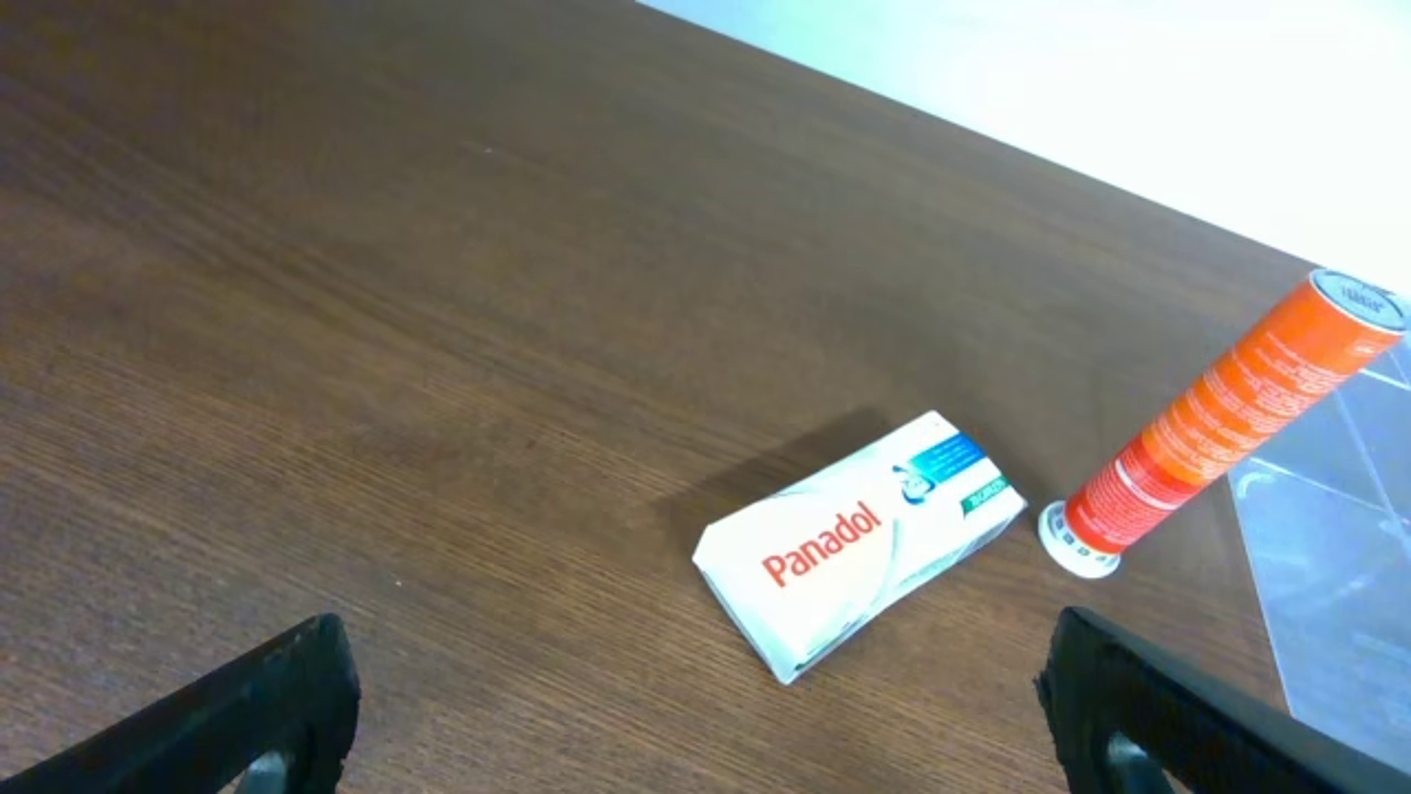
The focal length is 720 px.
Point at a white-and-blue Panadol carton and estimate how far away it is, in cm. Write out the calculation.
Pixel: (810, 561)
Endpoints: (817, 474), (902, 594)
Apparent size = √((902 − 817)² + (594 − 474)²) = 147 px
Real size ≈ 4.9 cm
Distance from the camera = focal length × real size ÷ apparent size = 720 × 4.9 ÷ 147 = 24.0 cm
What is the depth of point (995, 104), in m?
0.55
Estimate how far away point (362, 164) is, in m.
0.36
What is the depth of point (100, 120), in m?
0.33
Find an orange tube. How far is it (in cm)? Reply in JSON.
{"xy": [1334, 323], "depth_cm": 19.7}
